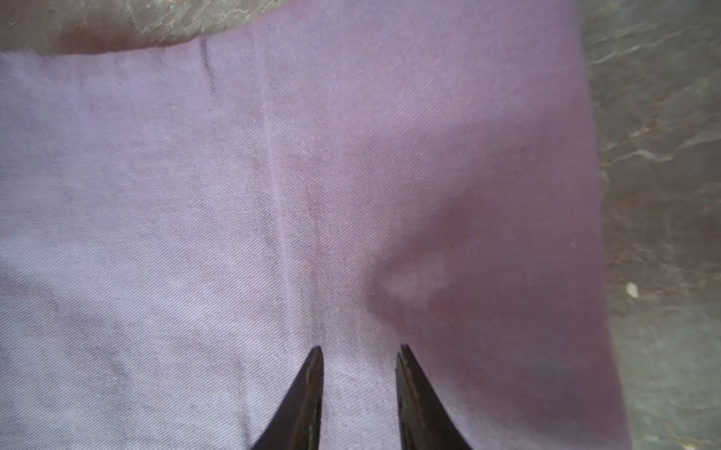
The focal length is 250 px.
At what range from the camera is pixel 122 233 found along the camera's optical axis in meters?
0.138

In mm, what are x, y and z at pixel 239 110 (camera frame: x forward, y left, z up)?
(128, 59, 51)

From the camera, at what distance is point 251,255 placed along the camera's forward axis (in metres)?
0.122

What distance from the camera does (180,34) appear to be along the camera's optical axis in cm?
15.7

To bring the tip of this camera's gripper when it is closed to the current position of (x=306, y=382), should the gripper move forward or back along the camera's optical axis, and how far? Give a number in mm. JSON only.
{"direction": "back", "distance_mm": 20}

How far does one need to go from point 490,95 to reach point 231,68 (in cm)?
13.1

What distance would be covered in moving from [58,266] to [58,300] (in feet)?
0.057

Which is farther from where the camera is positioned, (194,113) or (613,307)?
(194,113)

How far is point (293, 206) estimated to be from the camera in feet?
0.394

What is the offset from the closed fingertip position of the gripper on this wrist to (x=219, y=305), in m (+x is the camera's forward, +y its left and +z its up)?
(0.029, 0.065, 0.011)

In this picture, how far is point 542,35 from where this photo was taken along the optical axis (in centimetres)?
11.5

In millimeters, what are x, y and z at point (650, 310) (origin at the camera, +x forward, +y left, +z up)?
(109, -126, -37)

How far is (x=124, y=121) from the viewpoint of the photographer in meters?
0.141

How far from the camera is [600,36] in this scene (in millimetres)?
110

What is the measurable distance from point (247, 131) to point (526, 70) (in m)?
0.134

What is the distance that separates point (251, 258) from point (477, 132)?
12.0cm

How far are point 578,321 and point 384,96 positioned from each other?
132 millimetres

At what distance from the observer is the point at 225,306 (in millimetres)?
123

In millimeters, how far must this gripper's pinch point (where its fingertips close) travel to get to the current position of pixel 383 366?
41

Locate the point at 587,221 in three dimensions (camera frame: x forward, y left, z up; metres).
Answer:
(0.115, -0.105, -0.001)

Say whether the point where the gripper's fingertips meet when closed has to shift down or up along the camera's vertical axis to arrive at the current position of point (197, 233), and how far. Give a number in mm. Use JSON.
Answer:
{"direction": "up", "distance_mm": 43}

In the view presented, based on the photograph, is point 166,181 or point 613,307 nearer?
point 613,307

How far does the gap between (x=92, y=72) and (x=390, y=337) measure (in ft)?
0.712

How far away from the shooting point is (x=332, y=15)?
12.6cm
